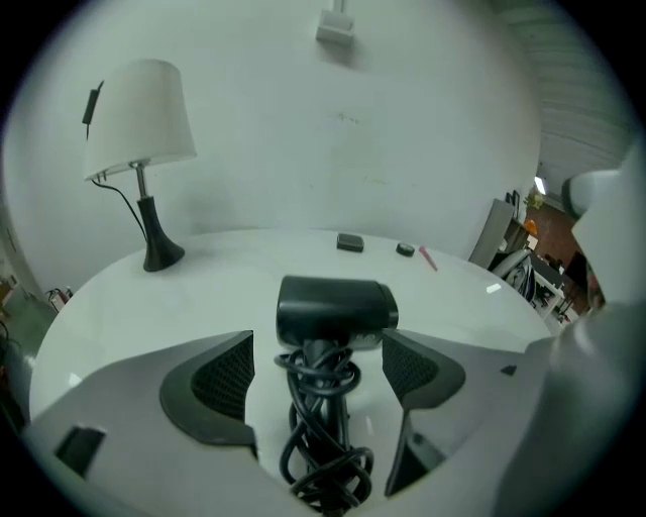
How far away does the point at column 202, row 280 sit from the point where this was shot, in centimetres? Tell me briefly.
It's roughly 22.3 centimetres from the lens.

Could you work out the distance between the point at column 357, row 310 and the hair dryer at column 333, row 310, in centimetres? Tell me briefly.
About 2.3 centimetres.

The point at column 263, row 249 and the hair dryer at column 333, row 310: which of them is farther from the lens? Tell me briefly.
The point at column 263, row 249 lies farther out.

